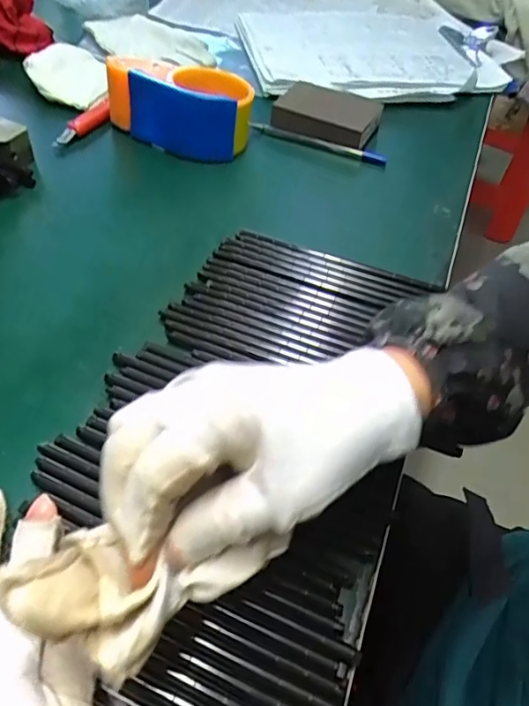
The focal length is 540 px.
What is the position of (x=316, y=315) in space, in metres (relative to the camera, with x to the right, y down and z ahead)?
(0.037, -0.026, 0.380)

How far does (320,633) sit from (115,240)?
1.043 ft

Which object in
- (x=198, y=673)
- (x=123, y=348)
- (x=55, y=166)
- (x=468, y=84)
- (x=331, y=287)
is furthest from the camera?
(x=468, y=84)

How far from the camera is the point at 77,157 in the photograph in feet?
1.69

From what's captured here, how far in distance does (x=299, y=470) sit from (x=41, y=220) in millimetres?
353

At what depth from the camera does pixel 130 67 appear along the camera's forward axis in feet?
1.60

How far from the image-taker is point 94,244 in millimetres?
423

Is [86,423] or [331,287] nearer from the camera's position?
[86,423]

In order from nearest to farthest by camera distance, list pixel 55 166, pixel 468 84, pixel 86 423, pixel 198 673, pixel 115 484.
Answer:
pixel 115 484, pixel 198 673, pixel 86 423, pixel 55 166, pixel 468 84

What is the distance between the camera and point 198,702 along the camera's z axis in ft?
0.74

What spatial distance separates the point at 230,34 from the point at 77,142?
0.32 meters

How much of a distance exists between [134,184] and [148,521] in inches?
15.00

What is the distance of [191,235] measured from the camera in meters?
0.45

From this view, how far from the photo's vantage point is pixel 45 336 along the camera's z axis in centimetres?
35.9

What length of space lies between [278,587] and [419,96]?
57.6cm

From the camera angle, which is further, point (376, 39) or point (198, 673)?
point (376, 39)

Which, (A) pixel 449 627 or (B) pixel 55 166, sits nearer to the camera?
(A) pixel 449 627

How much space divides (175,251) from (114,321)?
0.09 meters

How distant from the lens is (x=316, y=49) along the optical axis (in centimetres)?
65.6

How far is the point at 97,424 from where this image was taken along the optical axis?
310mm

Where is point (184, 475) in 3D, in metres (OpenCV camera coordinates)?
(-0.027, 0.042, 0.185)

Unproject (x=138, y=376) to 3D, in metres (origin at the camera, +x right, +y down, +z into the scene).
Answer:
(-0.078, 0.014, 0.334)

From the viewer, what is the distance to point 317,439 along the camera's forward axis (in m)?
0.19
